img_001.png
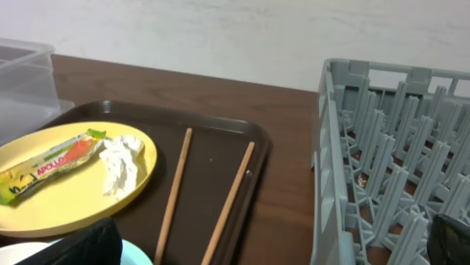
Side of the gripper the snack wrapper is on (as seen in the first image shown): left
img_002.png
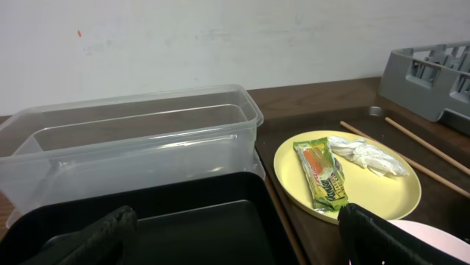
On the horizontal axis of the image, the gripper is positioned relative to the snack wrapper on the left.
